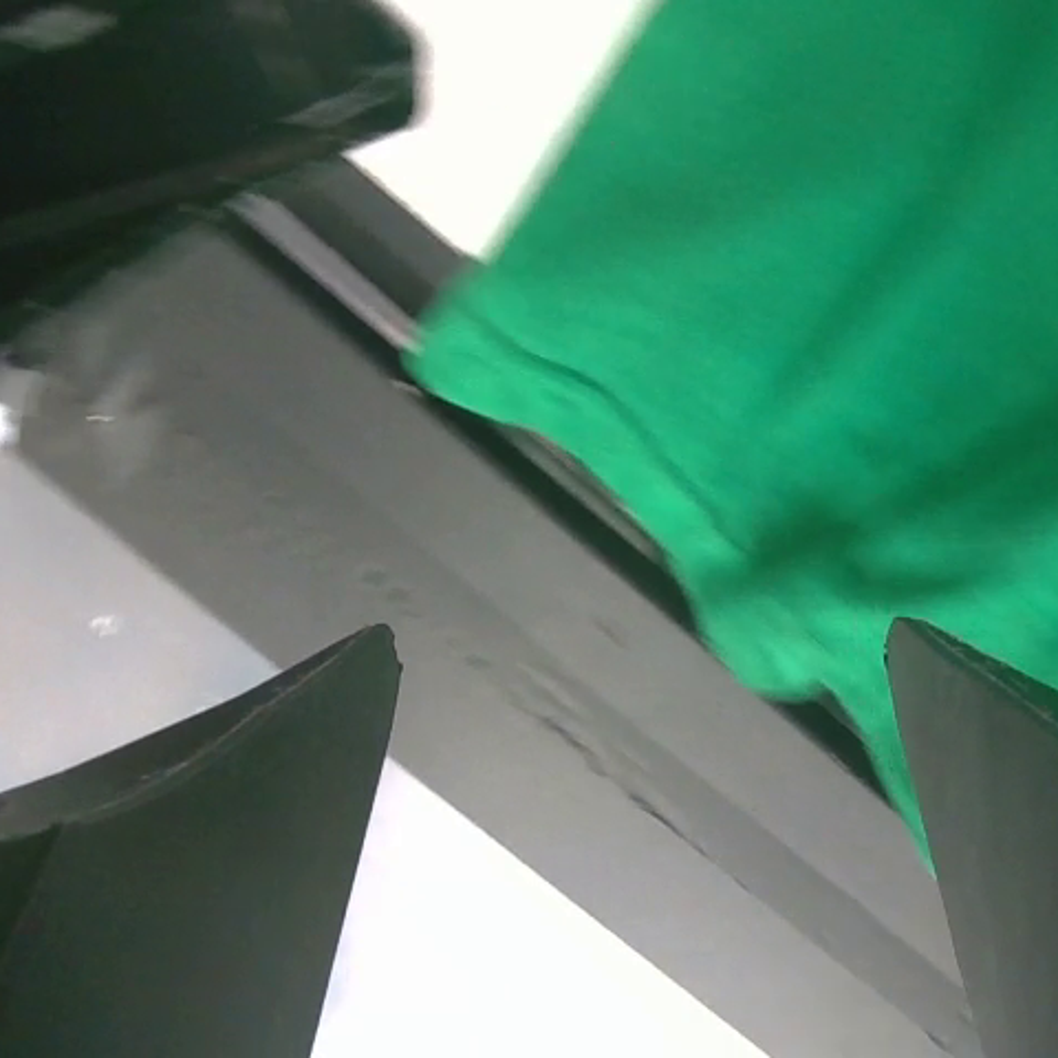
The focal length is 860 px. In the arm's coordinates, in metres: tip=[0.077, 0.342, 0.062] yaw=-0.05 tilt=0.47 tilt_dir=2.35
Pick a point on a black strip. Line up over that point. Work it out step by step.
Black strip: at (514, 662)
Going straight down, the gripper lands at: (729, 498)
Error right in the picture ≈ -0.058 m
Error up in the picture ≈ -0.062 m
Picture right, in the arm's axes = (cos(yaw), sin(yaw)) = (cos(-0.05), sin(-0.05)) = (0.999, -0.050)
Picture up, in the arm's axes = (-sin(yaw), cos(yaw)) = (0.050, 0.999)
Move = error right × picture right + error up × picture up = -0.058 × (0.999, -0.050) + (-0.062) × (0.050, 0.999) = (-0.061, -0.059) m
Goal = tip + move = (0.077, 0.342) + (-0.061, -0.059) = (0.016, 0.283) m
Distance to move = √((-0.061)² + (-0.059)²) = 0.085 m
Already lined up (within 0.02 m)? 0.085 ≥ 0.02, so no
